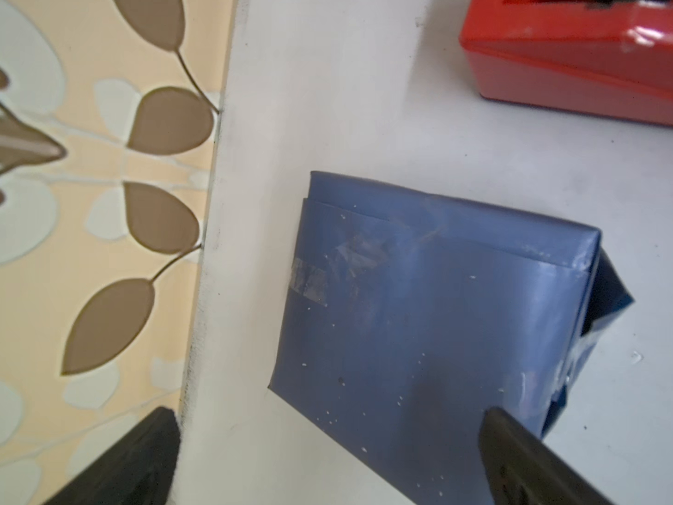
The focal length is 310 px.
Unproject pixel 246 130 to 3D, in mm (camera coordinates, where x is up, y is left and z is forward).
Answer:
(122, 97, 328)

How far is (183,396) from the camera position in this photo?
416 millimetres

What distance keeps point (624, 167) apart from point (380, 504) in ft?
0.864

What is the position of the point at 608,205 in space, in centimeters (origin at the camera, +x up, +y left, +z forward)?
(2.3, -14.2, 16.5)

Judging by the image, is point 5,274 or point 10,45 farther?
point 5,274

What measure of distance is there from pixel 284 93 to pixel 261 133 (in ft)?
0.143

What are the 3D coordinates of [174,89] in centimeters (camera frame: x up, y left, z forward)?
(17.1, 18.3, 34.0)

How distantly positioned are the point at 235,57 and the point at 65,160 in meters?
0.196

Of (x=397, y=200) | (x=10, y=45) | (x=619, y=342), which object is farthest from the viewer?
(x=10, y=45)

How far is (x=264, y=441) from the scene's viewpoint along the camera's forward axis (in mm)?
318

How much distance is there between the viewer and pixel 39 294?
29.0cm

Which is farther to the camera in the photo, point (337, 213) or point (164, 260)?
point (164, 260)

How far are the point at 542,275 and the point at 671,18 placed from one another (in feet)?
0.307

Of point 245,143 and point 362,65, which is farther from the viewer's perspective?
point 245,143

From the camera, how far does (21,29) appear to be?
244 millimetres

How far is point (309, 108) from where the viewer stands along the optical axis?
278 mm

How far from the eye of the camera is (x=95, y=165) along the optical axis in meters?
0.305

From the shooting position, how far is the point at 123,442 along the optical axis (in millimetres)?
77

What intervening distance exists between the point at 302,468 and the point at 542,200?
284 millimetres

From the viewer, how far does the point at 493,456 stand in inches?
3.53

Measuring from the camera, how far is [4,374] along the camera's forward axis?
0.281 m

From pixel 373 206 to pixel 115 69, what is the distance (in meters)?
0.318

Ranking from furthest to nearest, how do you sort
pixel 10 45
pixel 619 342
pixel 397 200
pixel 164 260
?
pixel 164 260
pixel 10 45
pixel 619 342
pixel 397 200
